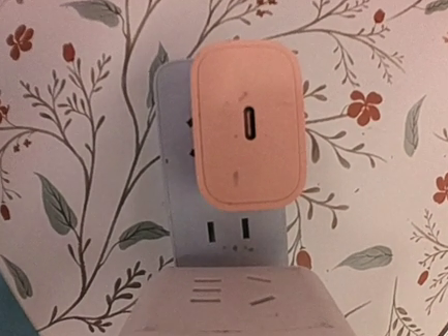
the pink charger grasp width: 2.7 centimeters
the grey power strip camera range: 13.1 centimeters
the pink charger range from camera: 8.2 centimeters
